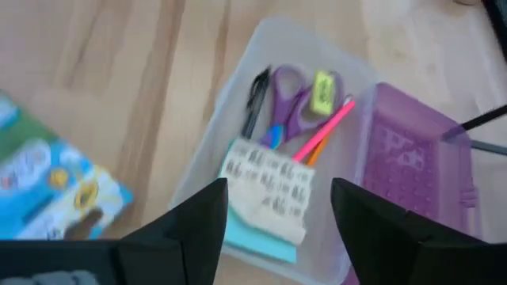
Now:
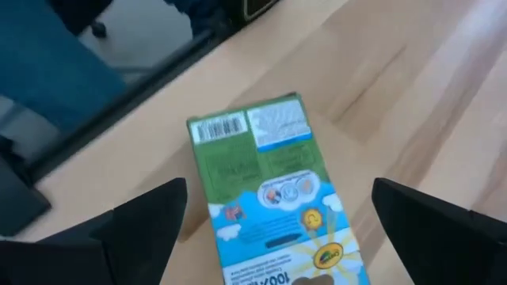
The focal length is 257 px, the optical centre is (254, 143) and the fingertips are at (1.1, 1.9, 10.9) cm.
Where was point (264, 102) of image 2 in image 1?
out of view
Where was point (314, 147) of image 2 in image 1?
[28, 122]
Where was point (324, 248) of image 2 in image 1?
[79, 192]
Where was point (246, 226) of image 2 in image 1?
out of view
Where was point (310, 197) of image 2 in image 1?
[46, 162]
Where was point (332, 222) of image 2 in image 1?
[78, 169]
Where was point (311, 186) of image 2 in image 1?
[42, 153]
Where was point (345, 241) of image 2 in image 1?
[96, 176]
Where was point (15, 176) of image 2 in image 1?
out of view
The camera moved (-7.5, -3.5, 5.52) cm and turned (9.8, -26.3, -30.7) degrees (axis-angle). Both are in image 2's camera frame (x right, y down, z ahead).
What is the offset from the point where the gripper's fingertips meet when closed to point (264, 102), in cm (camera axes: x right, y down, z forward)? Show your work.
Match in image 1: out of view, so can't triangulate
Depth ≈ 16.2 cm
Right of the camera = (x - centre x) · depth / focal length = (264 - 254) · 16.2 / 257 = 0.6 cm
Down from the camera = (y - centre y) · depth / focal length = (102 - 143) · 16.2 / 257 = -2.6 cm
From the fingertips = (right, down, depth) - fingertips = (0.6, -2.6, 16.2) - (1.1, 1.9, 10.9) = (-0.5, -4.5, 5.3) cm
Between the fingers? no
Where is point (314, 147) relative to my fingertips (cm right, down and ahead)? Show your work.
Match in image 1: (28, 122)
Lens distortion: small
Without the rotation = (28, 122) rotated by (-9.8, 26.3, 30.7) degrees = (204, 105)
Disparity in x = 204 - 314 = -110 px
Pixels from centre = 204 - 254 = -50 px
Depth = (focal length · move right - pixels from centre · move ahead) / disparity = (257 · (-7.5) - (-50) · 5.52) / (-110) = (-1927.5 - (-276)) / (-110) = -1651.5 / (-110) = 15.0 cm
Right of the camera = (x - centre x) · depth / focal length = (314 - 254) · 15.0 / 257 = 3.5 cm
Down from the camera = (y - centre y) · depth / focal length = (147 - 143) · 15.0 / 257 = 0.2 cm
From the fingertips = (right, down, depth) - fingertips = (3.5, 0.2, 15.0) - (1.1, 1.9, 10.9) = (2.4, -1.7, 4.1) cm
Between the fingers? no
